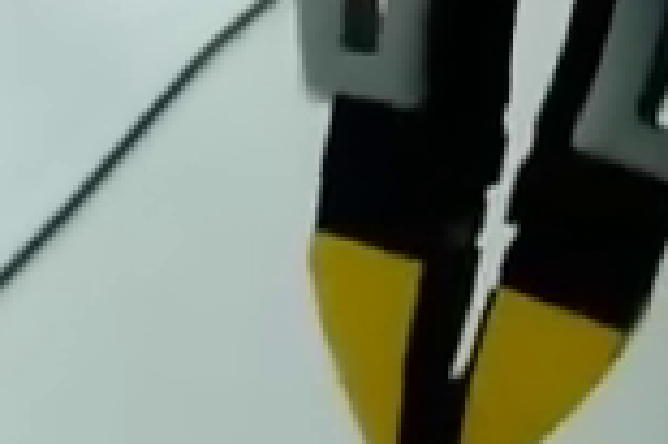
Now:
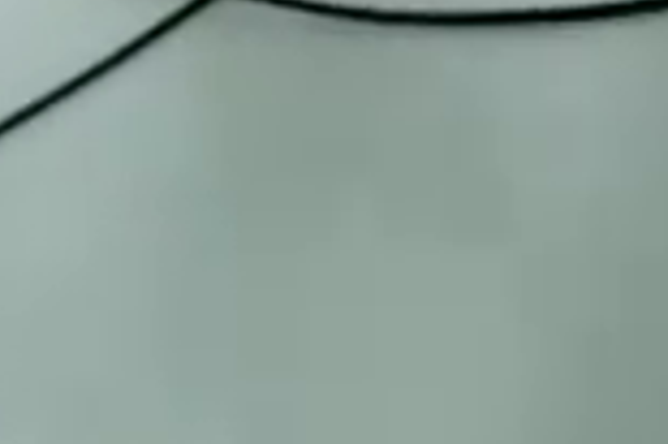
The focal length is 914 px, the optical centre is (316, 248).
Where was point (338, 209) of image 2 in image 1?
[254, 366]
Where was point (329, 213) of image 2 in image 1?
[247, 372]
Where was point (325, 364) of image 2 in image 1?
out of view
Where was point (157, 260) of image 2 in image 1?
out of view
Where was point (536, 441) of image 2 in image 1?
out of view
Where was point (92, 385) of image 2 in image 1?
out of view
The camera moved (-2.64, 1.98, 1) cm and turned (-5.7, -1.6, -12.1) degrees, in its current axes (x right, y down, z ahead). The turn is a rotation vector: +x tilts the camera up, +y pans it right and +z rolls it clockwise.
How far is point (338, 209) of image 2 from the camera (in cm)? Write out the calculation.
Match in image 1: (254, 366)
Lens distortion: small
Without the rotation = (254, 366) rotated by (5.7, 1.6, 12.1) degrees = (266, 262)
Shift in x = 266 - 338 = -72 px
Pixels from centre = 266 - 316 = -50 px
Depth = (focal length · move right - pixels from centre · move ahead) / shift = (914 · (-2.64) - (-50) · 1) / (-72) = (-2412.96 - (-50)) / (-72) = -2362.96 / (-72) = 32.8 cm
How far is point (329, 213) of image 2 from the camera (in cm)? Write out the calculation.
Match in image 1: (247, 372)
Lens distortion: small
Without the rotation = (247, 372) rotated by (5.7, 1.6, 12.1) degrees = (258, 267)
Shift in x = 258 - 329 = -71 px
Pixels from centre = 258 - 316 = -58 px
Depth = (focal length · move right - pixels from centre · move ahead) / shift = (914 · (-2.64) - (-58) · 1) / (-71) = (-2412.96 - (-58)) / (-71) = -2354.96 / (-71) = 33.2 cm
